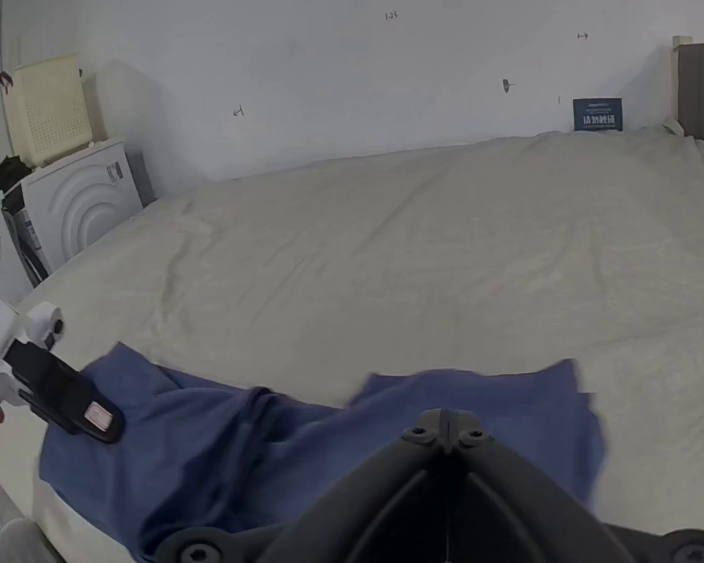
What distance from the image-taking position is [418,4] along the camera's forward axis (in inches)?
34.62

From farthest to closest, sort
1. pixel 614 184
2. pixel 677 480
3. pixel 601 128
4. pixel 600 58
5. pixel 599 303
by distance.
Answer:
pixel 601 128 → pixel 600 58 → pixel 614 184 → pixel 599 303 → pixel 677 480

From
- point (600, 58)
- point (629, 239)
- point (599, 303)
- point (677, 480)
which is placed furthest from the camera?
point (600, 58)

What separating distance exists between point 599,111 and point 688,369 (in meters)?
1.07

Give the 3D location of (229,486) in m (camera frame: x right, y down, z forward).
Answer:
(-0.088, 0.133, 0.207)

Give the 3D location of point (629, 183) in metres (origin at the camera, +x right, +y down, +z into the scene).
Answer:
(0.462, -0.167, 0.459)

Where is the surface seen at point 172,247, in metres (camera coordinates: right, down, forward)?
(-0.392, -0.065, 0.724)

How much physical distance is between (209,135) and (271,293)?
1182 mm

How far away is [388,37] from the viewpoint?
966mm

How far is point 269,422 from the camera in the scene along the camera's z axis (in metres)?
0.25

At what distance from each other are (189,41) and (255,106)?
43.7 cm

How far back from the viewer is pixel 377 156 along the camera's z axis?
1050mm

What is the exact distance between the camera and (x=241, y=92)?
3.972 feet

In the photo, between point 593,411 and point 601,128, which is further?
point 601,128

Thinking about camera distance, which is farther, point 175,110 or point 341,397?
point 175,110

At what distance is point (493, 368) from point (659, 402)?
13.2 centimetres

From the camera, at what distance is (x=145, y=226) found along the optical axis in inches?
39.77

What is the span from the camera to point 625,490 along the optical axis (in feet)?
0.47

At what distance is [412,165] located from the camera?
84.9cm

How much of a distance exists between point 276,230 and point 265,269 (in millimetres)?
148

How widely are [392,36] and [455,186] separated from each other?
27.34 inches

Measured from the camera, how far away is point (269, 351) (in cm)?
36.1

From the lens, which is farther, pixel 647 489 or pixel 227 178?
pixel 227 178
